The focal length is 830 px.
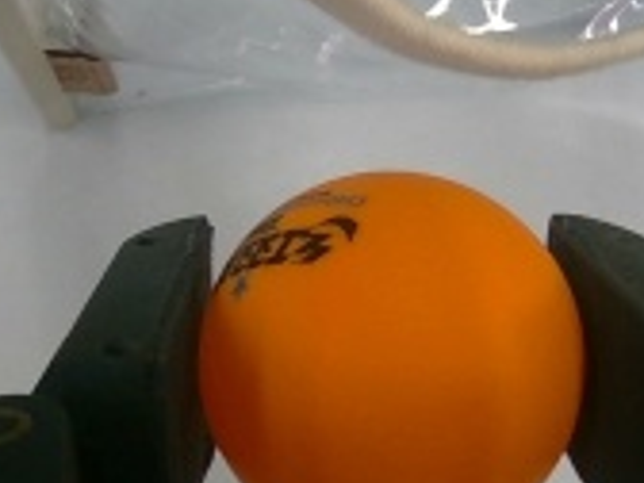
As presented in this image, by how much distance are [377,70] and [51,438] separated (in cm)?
24.8

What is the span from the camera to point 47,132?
303 mm

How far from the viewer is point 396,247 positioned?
0.09 metres

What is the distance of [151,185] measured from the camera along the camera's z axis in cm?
30.1

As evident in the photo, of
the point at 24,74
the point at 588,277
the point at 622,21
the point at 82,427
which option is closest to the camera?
the point at 82,427

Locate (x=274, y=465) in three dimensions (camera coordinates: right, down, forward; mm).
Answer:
(-5, 23, 85)

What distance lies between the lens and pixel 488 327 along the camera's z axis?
82mm

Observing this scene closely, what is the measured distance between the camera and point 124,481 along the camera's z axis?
76 mm

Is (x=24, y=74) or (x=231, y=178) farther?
(x=231, y=178)

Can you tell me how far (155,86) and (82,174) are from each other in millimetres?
41

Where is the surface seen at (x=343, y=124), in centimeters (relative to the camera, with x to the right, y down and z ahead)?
(0.8, -4.1, 30.0)

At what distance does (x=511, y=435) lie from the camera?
8.1 centimetres

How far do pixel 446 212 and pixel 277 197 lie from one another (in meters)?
0.21

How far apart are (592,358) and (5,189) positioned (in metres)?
0.26

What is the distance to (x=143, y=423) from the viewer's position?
0.243ft

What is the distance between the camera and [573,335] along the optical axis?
90 mm

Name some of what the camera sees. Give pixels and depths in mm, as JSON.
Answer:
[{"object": "orange ball", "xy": [385, 362], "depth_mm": 80}]

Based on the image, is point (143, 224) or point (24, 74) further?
point (143, 224)
